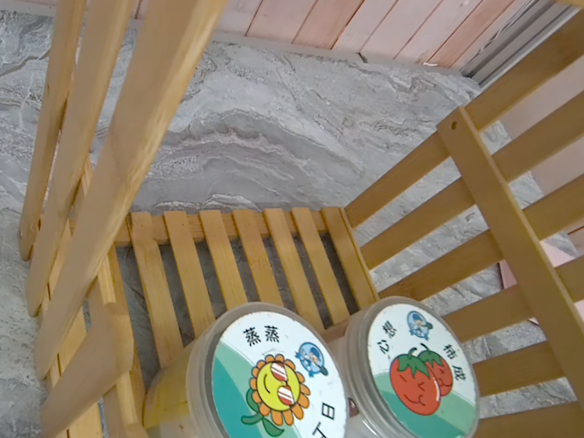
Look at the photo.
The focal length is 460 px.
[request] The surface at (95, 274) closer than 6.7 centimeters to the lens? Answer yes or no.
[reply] no
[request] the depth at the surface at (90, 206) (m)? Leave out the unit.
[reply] 0.137
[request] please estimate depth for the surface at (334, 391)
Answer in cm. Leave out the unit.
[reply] 23.9
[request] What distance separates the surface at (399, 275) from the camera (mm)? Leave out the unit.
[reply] 477
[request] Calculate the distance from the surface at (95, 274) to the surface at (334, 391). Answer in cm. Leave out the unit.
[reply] 13.9
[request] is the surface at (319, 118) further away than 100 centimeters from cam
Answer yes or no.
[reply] no
